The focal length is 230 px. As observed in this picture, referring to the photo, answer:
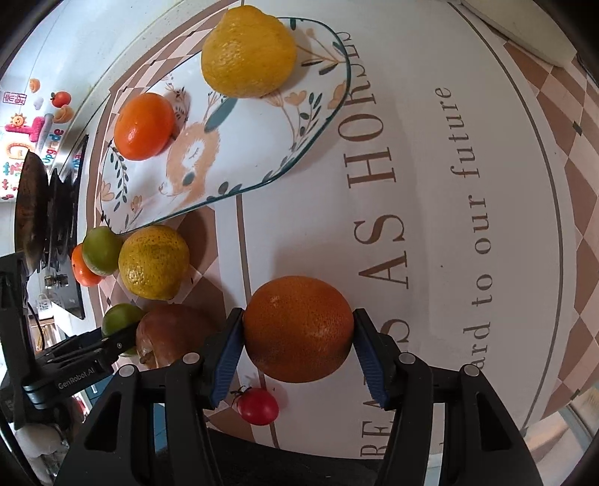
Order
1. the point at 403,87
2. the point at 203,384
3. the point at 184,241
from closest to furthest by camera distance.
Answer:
the point at 203,384, the point at 403,87, the point at 184,241

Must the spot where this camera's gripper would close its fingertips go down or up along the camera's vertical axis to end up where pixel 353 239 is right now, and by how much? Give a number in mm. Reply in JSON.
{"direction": "up", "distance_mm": 45}

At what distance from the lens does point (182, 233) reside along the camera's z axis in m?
0.17

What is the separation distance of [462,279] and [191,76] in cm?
27.0

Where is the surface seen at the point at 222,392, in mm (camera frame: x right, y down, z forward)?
(-26, 49, 68)

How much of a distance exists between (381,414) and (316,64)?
9.49 inches

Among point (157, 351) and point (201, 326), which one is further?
point (201, 326)

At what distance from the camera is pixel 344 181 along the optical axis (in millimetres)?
129

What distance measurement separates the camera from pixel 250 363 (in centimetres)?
15.7

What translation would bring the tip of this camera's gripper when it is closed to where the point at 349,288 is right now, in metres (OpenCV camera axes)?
(0.029, -0.017, 0.001)

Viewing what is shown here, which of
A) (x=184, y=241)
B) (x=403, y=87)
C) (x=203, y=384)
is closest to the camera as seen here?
(x=203, y=384)

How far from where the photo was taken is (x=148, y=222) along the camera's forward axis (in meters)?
0.15

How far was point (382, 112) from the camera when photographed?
0.12 meters

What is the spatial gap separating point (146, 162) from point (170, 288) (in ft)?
0.46

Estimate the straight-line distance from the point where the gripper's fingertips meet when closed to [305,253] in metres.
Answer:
0.04

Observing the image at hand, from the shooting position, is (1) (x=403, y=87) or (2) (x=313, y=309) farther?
(1) (x=403, y=87)

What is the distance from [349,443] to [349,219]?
167mm

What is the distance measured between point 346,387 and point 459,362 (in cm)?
7.7

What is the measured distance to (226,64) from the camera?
9.1cm

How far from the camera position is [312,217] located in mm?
136

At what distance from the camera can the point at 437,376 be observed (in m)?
0.06

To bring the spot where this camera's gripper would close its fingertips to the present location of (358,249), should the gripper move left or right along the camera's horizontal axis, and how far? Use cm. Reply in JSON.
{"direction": "right", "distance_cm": 3.3}

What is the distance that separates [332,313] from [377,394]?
37mm

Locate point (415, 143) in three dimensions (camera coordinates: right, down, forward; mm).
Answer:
(69, -65, 113)

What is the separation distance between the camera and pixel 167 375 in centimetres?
6.0

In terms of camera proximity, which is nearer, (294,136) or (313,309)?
(313,309)

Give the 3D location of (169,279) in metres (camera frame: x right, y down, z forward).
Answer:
(-0.087, 0.017, 0.139)
